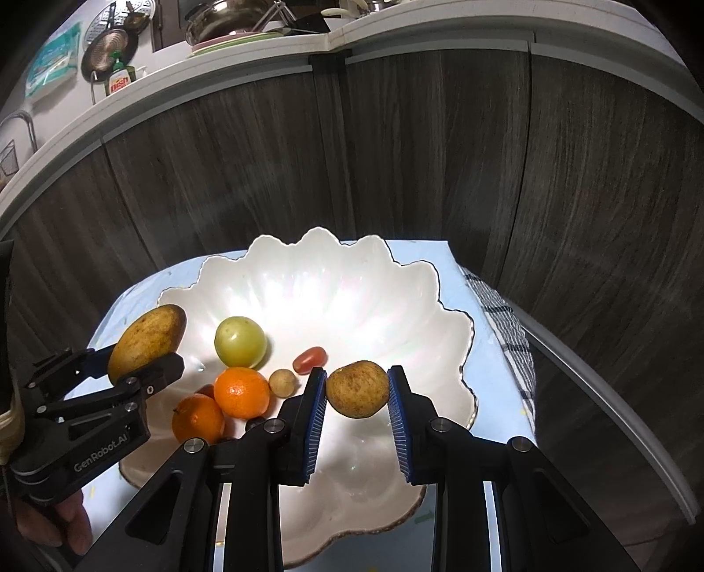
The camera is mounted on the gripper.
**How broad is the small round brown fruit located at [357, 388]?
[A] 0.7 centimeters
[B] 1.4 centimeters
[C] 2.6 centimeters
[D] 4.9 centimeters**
[C]

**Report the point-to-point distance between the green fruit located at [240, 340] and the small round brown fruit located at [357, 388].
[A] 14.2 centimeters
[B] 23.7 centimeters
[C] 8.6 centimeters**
[A]

